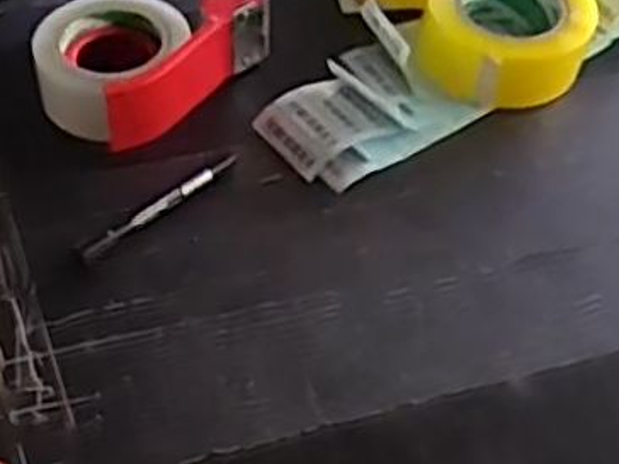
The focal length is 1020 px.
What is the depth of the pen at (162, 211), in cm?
70.4
